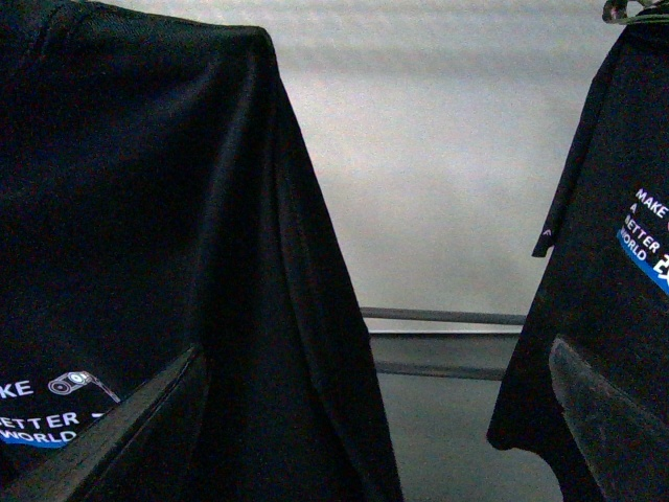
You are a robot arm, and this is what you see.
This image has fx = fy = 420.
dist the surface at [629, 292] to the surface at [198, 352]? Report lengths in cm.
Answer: Estimated: 61 centimeters.
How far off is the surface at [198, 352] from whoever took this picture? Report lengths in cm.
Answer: Its depth is about 9 centimeters.
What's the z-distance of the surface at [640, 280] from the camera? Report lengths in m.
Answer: 0.52 meters.
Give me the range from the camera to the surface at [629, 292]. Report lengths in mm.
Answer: I'd say 537 millimeters.
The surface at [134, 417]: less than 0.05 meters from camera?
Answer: no
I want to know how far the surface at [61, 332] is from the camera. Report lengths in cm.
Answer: 20 centimeters from the camera.
